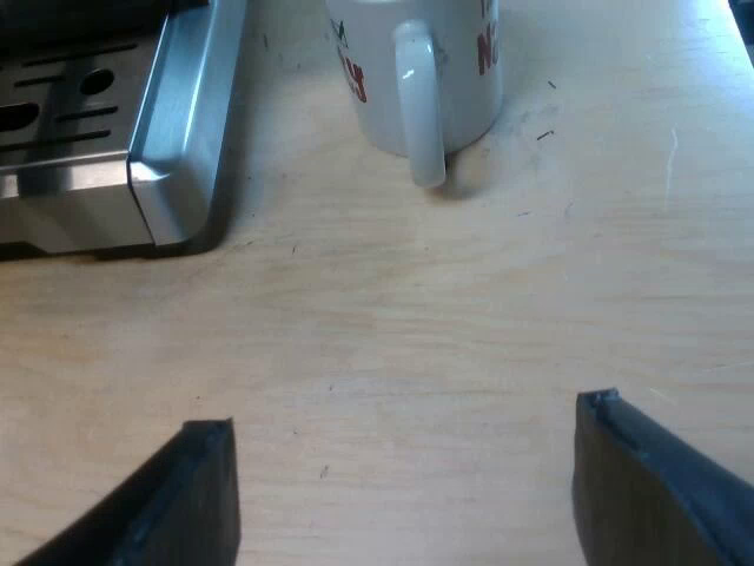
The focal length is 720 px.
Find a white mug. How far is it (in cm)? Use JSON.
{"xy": [412, 71], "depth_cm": 30.3}
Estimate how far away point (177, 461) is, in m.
0.097
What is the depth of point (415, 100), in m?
0.307
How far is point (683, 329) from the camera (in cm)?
30.2
